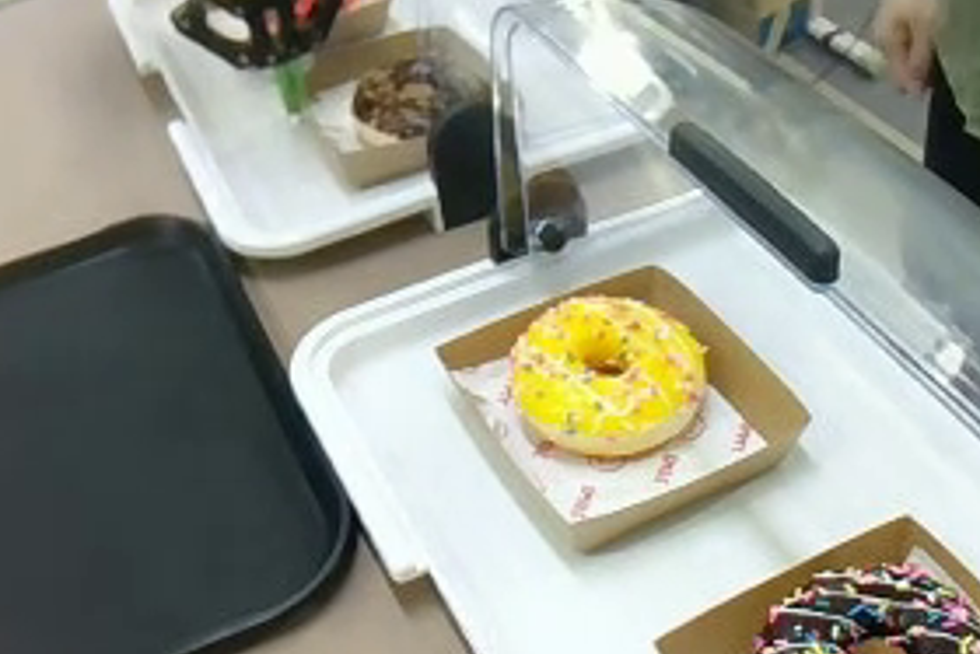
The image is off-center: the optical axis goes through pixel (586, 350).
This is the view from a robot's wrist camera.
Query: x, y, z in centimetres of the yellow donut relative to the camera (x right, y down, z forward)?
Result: (1.2, 1.2, 61.4)
